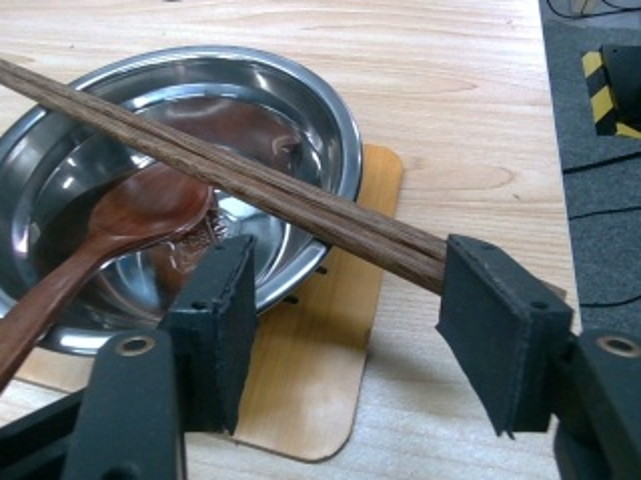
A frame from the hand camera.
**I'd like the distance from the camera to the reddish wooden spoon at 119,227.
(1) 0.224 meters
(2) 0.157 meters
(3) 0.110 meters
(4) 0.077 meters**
2

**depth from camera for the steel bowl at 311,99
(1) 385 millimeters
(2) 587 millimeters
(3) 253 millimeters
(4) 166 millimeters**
4

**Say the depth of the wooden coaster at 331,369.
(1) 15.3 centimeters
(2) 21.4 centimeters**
1

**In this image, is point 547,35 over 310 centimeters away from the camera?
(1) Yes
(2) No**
2

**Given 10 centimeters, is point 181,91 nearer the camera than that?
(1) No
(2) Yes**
1

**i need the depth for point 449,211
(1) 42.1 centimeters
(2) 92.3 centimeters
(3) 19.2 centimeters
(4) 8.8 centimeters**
3

